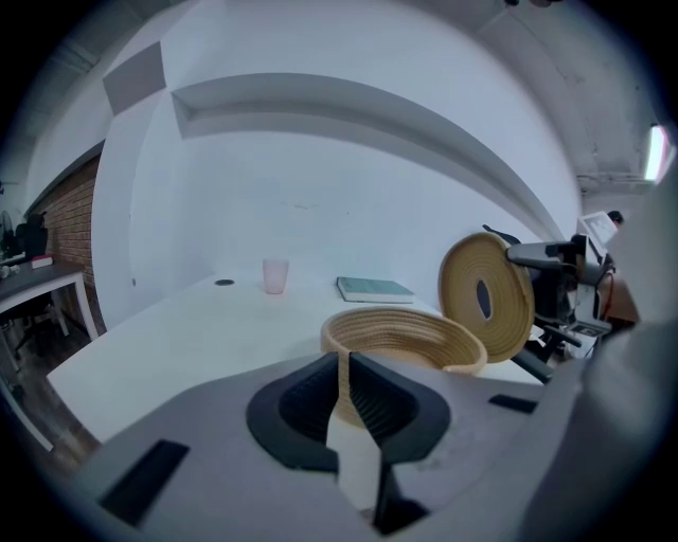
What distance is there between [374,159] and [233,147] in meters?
0.556

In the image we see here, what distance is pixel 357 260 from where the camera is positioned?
63.5cm

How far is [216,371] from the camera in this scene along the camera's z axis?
16.2 cm

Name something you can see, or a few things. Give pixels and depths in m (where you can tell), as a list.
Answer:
- lid (487, 296)
- basket (404, 339): 0.236 m

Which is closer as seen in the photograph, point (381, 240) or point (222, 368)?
point (222, 368)

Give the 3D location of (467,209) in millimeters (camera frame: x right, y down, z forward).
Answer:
(664, -322, 679)

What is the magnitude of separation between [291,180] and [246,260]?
34.7 centimetres

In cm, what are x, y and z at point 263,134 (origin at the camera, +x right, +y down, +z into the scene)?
(-29.7, -51.6, 46.3)

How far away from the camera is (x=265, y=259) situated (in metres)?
0.436

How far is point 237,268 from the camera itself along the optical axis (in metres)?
0.556

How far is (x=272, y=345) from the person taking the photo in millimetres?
243

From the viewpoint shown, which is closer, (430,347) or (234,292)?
(430,347)

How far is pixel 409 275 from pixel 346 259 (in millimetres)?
304

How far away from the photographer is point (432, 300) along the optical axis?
752 millimetres

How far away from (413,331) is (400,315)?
0.126 ft

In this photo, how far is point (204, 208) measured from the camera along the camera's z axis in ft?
1.583

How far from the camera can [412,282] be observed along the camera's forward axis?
0.704 meters

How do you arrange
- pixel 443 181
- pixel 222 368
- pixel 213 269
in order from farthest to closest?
1. pixel 443 181
2. pixel 213 269
3. pixel 222 368
